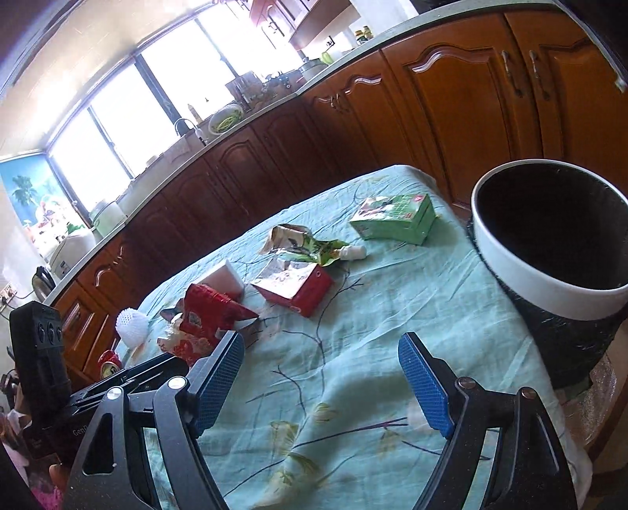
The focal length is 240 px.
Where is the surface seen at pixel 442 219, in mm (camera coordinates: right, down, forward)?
(130, -52, 228)

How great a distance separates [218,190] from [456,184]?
4.315 feet

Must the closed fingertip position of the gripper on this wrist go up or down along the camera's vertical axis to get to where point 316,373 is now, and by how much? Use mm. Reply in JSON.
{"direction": "down", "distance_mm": 48}

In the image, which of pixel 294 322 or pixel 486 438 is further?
pixel 294 322

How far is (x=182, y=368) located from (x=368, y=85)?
3.260 feet

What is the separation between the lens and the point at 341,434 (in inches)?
5.25

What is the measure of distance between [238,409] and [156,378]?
90 mm

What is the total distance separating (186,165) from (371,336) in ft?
4.978

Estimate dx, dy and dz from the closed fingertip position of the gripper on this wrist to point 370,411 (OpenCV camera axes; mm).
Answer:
(33, 57, 7)

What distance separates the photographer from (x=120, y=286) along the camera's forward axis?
928 millimetres

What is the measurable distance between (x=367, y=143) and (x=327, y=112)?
0.331 metres

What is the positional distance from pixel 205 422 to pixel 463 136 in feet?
2.601

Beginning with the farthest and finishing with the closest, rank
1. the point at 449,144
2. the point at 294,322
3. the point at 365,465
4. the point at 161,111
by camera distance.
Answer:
1. the point at 161,111
2. the point at 449,144
3. the point at 294,322
4. the point at 365,465

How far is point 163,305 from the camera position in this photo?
0.476 m

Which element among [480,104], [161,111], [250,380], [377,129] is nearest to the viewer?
[250,380]

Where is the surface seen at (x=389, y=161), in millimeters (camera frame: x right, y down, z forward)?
(325, -489, 990)

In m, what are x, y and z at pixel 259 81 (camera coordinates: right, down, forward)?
(-0.452, -1.429, 1.390)

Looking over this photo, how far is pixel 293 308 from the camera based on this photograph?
0.235m

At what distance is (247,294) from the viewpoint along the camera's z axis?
32.6 centimetres

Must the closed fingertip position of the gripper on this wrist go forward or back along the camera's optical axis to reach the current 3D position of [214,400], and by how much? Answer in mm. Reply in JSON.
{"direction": "back", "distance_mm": 52}

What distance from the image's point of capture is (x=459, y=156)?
60.7 centimetres

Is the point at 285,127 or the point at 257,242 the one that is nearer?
the point at 257,242

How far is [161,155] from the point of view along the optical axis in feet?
4.992

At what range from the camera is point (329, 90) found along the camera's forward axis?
3.092 ft

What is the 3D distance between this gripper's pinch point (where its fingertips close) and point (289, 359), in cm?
9.3

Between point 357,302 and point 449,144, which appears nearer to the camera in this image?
point 357,302

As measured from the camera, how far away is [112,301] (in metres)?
0.818
